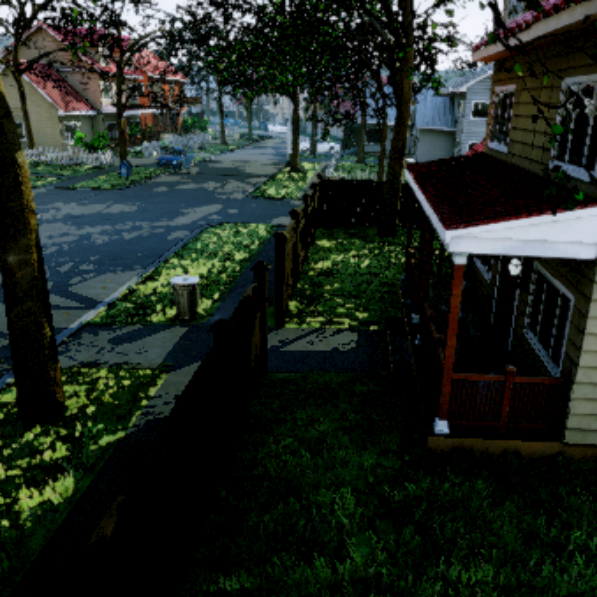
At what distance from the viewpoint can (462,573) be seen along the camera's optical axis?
595cm

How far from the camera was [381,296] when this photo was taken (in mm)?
15213

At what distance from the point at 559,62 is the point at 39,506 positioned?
10.1 metres

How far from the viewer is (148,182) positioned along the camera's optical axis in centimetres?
3569

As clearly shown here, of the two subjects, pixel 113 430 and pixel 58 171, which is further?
pixel 58 171

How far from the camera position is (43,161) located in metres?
40.6

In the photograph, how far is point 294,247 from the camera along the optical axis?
609 inches

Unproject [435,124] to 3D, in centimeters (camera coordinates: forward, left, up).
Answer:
(4602, -1166, 1451)

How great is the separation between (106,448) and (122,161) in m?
28.2

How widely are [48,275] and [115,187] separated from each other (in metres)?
17.1

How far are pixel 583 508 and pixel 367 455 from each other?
9.81 ft

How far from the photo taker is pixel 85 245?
20.7m

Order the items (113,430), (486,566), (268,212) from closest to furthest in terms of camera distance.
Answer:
(486,566) → (113,430) → (268,212)

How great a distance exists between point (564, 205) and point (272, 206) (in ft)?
76.3

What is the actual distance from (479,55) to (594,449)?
9.44 metres

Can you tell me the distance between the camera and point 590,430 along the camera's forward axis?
7790 millimetres

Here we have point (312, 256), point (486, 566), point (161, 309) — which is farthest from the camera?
point (312, 256)

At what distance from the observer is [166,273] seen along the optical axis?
1764 cm

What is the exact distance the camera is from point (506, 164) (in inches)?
449

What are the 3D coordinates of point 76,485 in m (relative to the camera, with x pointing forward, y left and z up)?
(7.84, 2.87, -2.48)

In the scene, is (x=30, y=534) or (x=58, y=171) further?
(x=58, y=171)

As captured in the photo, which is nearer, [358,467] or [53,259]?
[358,467]

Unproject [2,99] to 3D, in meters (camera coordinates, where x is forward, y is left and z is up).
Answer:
(8.50, 4.09, 2.80)
